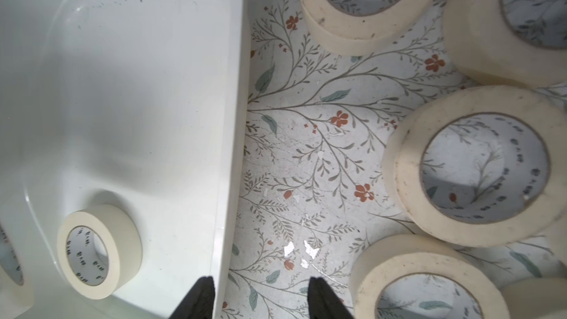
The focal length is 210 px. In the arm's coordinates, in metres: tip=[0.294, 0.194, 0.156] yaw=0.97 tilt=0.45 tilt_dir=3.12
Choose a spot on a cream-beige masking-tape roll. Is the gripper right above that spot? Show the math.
Cream-beige masking-tape roll: at (430, 308)
Where the gripper would land: (297, 204)
Gap right in the image ≈ 0.139 m
Gap up in the image ≈ -0.094 m
Image right, in the arm's axes = (cos(yaw), sin(yaw)) = (cos(0.97), sin(0.97)) = (0.565, 0.825)
Image up, in the arm's axes = (-sin(yaw), cos(yaw)) = (-0.825, 0.565)
Move = gap right · image right + gap up · image up = 0.139 · (0.565, 0.825) + (-0.094) · (-0.825, 0.565) = (0.156, 0.062) m
Target = tip + move = (0.294, 0.194) + (0.156, 0.062) = (0.450, 0.256) m
Distance to move = √(0.156² + 0.062²) = 0.168 m
Lined up (within 0.02 m)? 0.168 ≥ 0.02, so no
